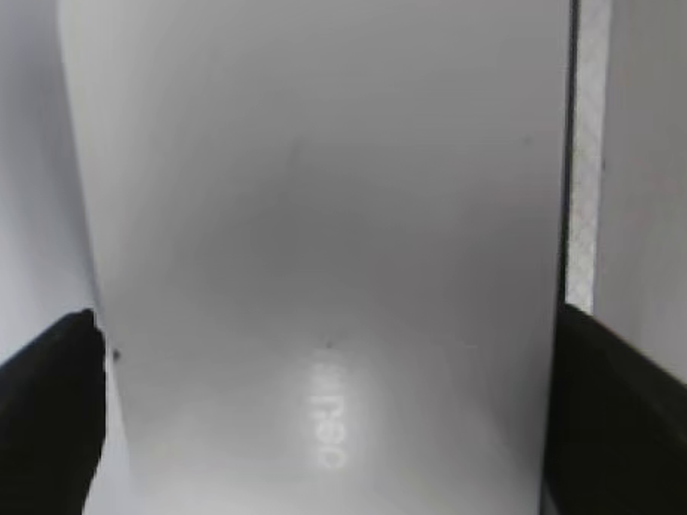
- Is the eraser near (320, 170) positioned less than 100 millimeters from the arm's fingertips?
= yes
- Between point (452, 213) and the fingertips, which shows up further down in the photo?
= the fingertips
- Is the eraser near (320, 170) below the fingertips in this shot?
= no
